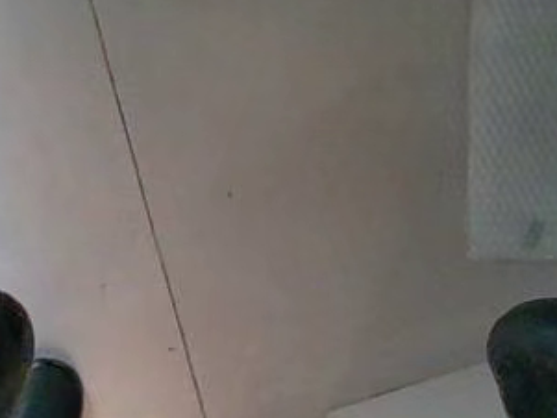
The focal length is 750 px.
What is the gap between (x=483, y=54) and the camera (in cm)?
68.0

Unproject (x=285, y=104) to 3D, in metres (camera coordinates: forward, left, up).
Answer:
(0.645, -0.005, 0.087)

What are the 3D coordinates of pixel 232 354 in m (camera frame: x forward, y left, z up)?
(0.643, 0.041, -0.127)

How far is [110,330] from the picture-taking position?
616mm

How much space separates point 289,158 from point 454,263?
17.8 centimetres

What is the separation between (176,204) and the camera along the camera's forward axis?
2.050 ft

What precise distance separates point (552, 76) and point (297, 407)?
0.370 m

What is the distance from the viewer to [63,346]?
1.990 feet

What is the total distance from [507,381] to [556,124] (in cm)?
64.1

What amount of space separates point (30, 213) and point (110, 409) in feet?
0.591

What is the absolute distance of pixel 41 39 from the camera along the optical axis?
0.593 meters

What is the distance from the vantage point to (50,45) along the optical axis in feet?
1.952

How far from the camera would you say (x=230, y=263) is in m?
0.639

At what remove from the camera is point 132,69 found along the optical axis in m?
0.612

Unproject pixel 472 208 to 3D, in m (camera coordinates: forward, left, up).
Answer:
(0.684, -0.170, -0.001)

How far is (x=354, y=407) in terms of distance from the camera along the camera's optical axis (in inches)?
26.26

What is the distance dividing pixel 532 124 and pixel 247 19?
269 mm

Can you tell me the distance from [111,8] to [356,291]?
31.8 centimetres
